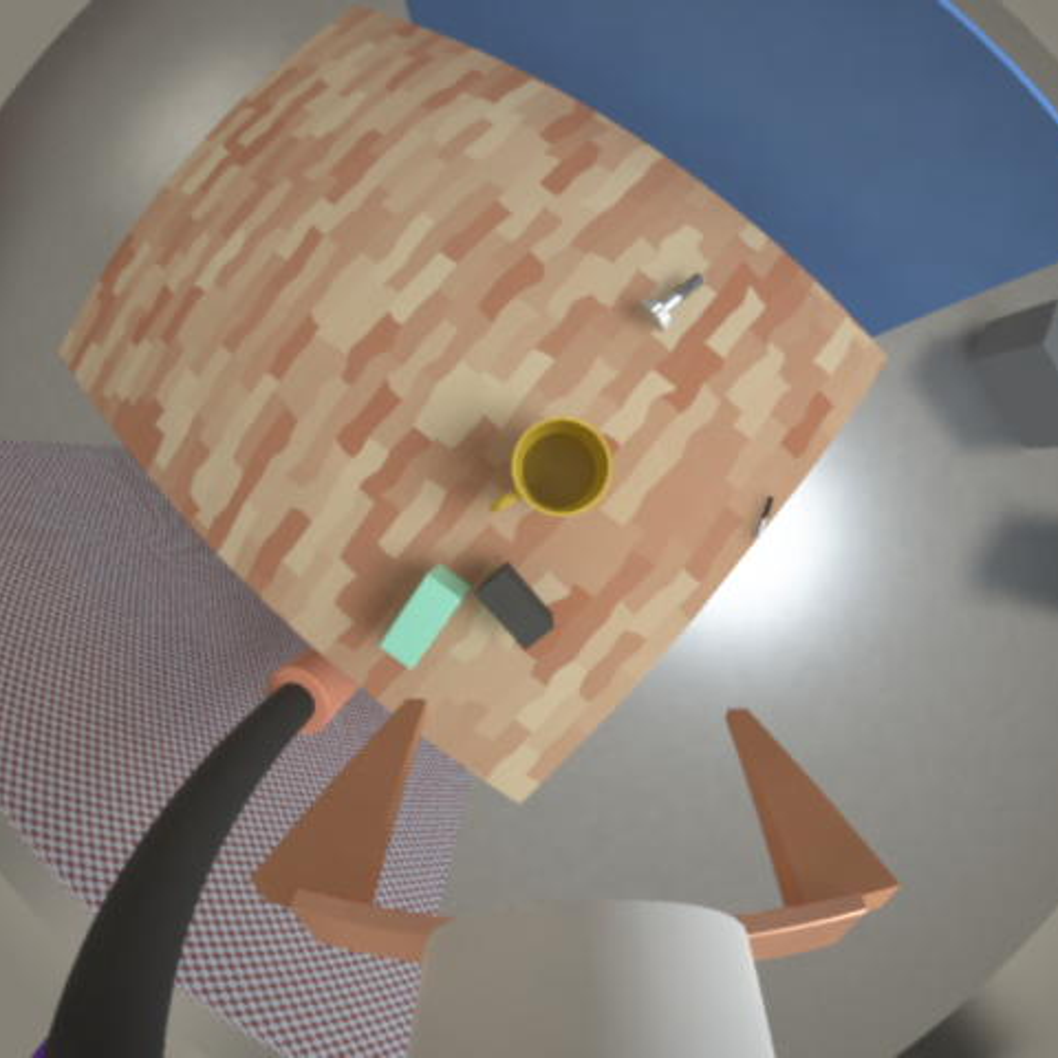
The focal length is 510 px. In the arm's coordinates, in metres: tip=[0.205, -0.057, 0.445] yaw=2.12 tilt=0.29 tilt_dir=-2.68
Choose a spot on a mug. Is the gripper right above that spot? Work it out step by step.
Mug: at (558, 468)
Where the gripper would land: (555, 553)
Gap right in the image ≈ 0.000 m
Gap up in the image ≈ 0.089 m
Image right, in the arm's axes = (cos(yaw), sin(yaw)) = (cos(2.12), sin(2.12)) = (-0.522, 0.853)
Image up, in the arm's axes = (-sin(yaw), cos(yaw)) = (-0.853, -0.522)
Move = gap right × image right + gap up × image up = 0.000 × (-0.522, 0.853) + 0.089 × (-0.853, -0.522) = (-0.076, -0.046) m
Goal = tip + move = (0.205, -0.057) + (-0.076, -0.046) = (0.129, -0.103) m
Distance to move = √((-0.076)² + (-0.046)²) = 0.089 m
Lined up (within 0.02 m)? 0.089 ≥ 0.02, so no
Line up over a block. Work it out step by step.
Block: at (516, 605)
Where the gripper would land: (555, 553)
Gap right in the image ≈ -0.037 m
Gap up in the image ≈ -0.045 m
Image right, in the arm's axes = (cos(yaw), sin(yaw)) = (cos(2.12), sin(2.12)) = (-0.522, 0.853)
Image up, in the arm's axes = (-sin(yaw), cos(yaw)) = (-0.853, -0.522)
Move = gap right × image right + gap up × image up = -0.037 × (-0.522, 0.853) + (-0.045) × (-0.853, -0.522) = (0.058, -0.008) m
Goal = tip + move = (0.205, -0.057) + (0.058, -0.008) = (0.263, -0.065) m
Distance to move = √(0.058² + (-0.008)²) = 0.059 m
Lined up to begin with (within 0.02 m)? 0.059 ≥ 0.02, so no
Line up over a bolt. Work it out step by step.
Bolt: at (657, 311)
Where the gripper would land: (555, 553)
Gap right in the image ≈ 0.094 m
Gap up in the image ≈ 0.259 m
Image right, in the arm's axes = (cos(yaw), sin(yaw)) = (cos(2.12), sin(2.12)) = (-0.522, 0.853)
Image up, in the arm's axes = (-sin(yaw), cos(yaw)) = (-0.853, -0.522)
Move = gap right × image right + gap up × image up = 0.094 × (-0.522, 0.853) + 0.259 × (-0.853, -0.522) = (-0.270, -0.055) m
Goal = tip + move = (0.205, -0.057) + (-0.270, -0.055) = (-0.065, -0.112) m
Distance to move = √((-0.270)² + (-0.055)²) = 0.276 m
Lined up to begin with (within 0.02 m)? 0.276 ≥ 0.02, so no
